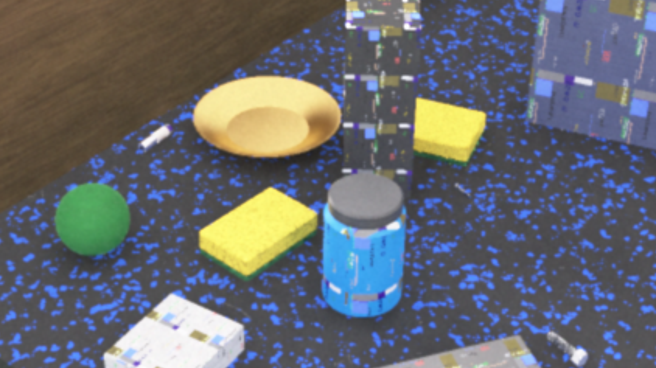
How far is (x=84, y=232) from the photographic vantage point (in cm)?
115.9

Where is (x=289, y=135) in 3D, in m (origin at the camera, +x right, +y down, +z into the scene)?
(-0.040, -0.051, 1.358)

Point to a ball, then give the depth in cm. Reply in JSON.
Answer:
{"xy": [92, 219], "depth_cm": 115.8}

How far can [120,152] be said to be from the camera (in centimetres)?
133.5

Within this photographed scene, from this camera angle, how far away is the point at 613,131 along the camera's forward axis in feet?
4.462

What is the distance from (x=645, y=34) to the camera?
128.2 centimetres

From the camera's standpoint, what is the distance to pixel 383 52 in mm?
1178

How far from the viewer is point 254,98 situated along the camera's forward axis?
140.6cm

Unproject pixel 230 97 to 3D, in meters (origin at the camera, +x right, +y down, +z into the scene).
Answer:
(-0.106, -0.095, 1.399)

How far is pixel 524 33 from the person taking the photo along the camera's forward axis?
1.555 meters

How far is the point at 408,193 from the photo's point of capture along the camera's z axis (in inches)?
50.15
